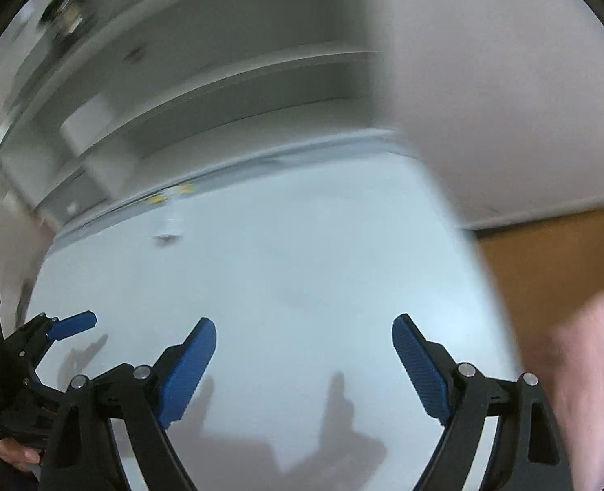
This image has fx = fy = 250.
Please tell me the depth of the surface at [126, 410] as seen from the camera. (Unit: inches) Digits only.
1.8

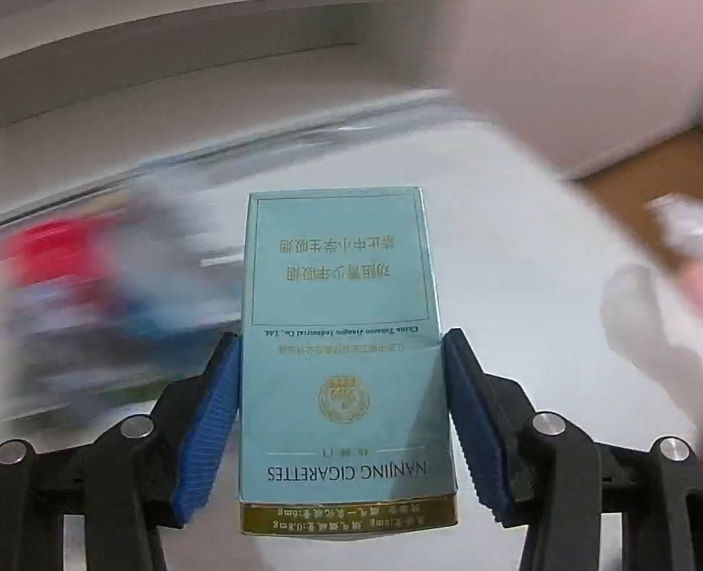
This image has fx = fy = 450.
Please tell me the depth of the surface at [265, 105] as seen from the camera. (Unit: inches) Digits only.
16.1

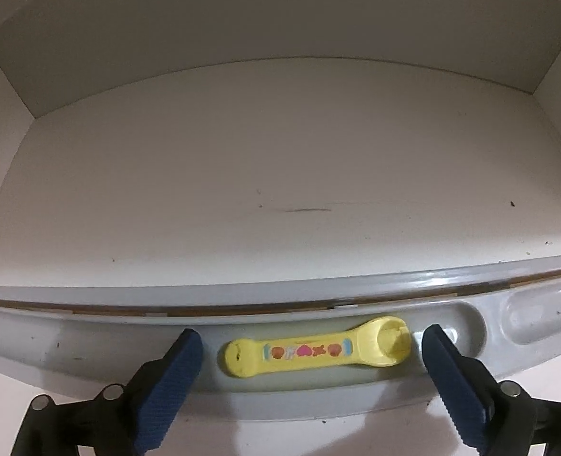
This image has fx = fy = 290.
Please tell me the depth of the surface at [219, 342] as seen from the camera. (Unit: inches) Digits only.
5.4

